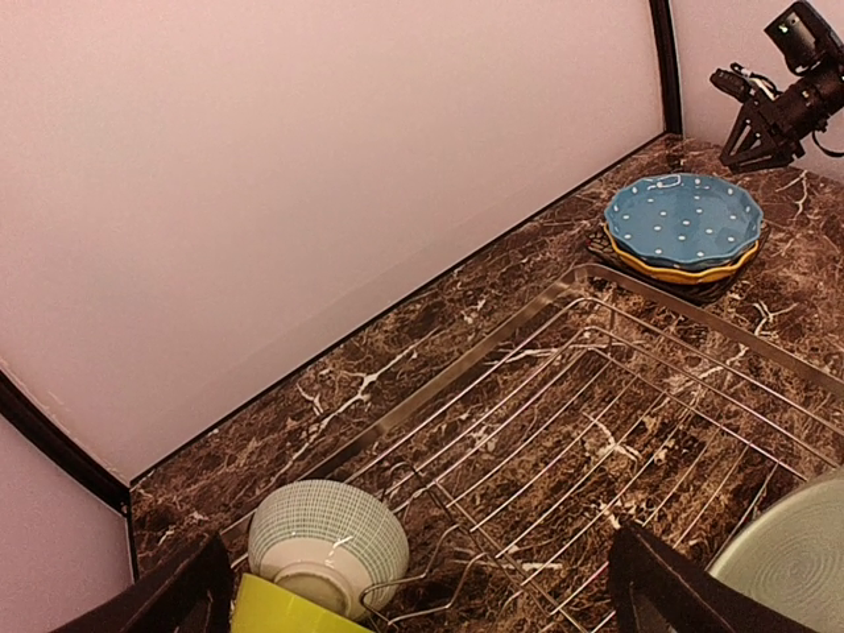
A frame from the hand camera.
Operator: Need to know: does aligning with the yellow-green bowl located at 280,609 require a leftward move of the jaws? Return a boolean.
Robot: true
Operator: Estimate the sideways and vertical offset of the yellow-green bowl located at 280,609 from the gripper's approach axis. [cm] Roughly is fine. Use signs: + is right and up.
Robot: -7, -13
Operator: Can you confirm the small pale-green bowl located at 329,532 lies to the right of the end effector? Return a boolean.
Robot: false
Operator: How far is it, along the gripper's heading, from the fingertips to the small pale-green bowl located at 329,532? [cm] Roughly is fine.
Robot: 11
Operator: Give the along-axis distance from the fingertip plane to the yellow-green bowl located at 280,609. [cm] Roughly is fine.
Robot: 5
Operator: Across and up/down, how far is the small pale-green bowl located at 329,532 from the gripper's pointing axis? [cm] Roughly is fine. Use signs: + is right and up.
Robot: -5, -13
